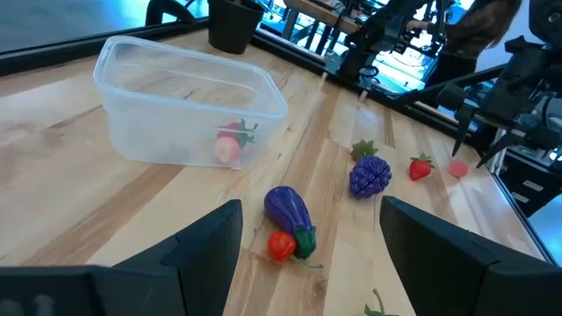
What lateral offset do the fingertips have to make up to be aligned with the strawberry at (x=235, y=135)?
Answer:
5.8 centimetres to the left or so.
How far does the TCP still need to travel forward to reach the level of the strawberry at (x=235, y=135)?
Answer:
Close to 17.6 centimetres.
